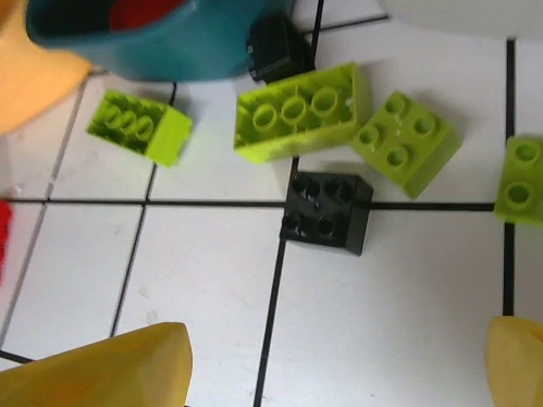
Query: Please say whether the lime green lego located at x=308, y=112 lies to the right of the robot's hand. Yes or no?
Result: No
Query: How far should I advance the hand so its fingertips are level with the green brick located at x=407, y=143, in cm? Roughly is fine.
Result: Something like 9 centimeters.
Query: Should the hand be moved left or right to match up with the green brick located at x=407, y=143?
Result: right
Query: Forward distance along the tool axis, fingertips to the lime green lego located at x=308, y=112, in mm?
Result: About 123 millimeters, forward only.
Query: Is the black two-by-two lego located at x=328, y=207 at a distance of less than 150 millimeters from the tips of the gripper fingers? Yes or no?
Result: Yes
